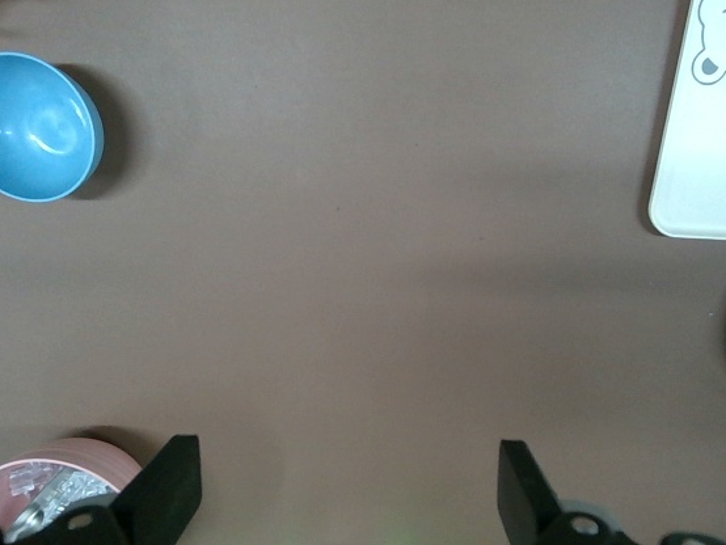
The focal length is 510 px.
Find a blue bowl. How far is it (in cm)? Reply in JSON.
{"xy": [30, 126], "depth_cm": 49.9}
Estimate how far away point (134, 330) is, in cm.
57.4
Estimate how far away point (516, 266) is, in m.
0.553
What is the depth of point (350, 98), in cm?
50.5
